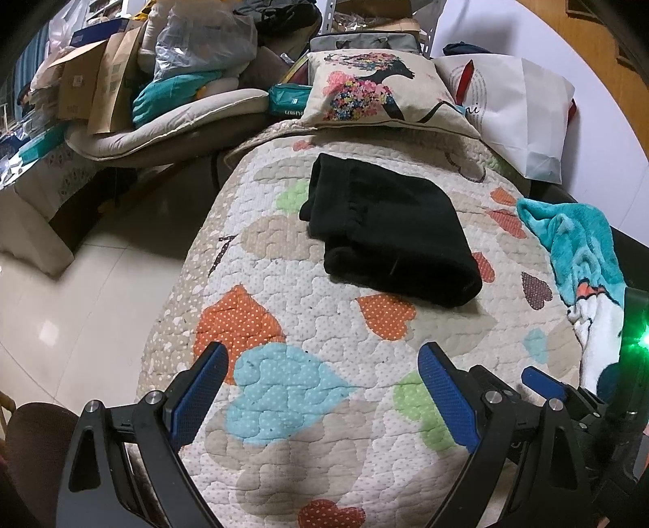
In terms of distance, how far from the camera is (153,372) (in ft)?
0.63

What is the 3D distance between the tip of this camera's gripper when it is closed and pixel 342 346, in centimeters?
8.3

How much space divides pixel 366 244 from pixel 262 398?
15.7cm

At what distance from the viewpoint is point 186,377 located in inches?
3.18

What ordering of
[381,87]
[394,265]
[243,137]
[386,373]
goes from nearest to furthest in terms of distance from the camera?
[386,373] → [394,265] → [381,87] → [243,137]

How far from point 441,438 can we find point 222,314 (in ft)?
0.73

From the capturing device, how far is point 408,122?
1.389ft

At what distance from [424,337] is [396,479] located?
0.14 m

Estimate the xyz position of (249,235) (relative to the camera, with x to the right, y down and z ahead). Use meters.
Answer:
(-0.089, -0.044, 0.286)

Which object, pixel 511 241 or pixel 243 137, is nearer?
pixel 511 241

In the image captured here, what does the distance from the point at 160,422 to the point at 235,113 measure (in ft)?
1.88

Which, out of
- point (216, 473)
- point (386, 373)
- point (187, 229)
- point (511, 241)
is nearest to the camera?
point (216, 473)

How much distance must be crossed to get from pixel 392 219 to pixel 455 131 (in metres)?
0.35

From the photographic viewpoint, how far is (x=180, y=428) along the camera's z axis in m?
0.06

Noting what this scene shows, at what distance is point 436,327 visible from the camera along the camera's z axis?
0.763 feet

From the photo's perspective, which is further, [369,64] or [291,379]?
[369,64]

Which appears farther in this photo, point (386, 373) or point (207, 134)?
point (207, 134)

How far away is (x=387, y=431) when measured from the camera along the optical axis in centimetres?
15.9

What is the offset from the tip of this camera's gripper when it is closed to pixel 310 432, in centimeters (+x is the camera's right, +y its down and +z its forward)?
(-0.9, 8.2, 2.5)

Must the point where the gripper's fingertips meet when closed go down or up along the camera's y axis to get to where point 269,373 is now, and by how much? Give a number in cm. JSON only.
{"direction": "down", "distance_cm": 4.5}

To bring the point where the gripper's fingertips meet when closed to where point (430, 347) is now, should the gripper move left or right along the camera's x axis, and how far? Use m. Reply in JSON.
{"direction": "right", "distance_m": 0.051}

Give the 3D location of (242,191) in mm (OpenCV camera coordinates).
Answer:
(-126, -125, 356)

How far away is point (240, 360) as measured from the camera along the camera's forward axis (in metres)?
0.19

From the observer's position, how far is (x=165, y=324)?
228 millimetres

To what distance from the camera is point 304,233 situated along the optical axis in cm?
29.2

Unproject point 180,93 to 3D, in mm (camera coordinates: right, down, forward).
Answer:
(-351, -437, 413)

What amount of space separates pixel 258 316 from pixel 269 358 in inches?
1.63
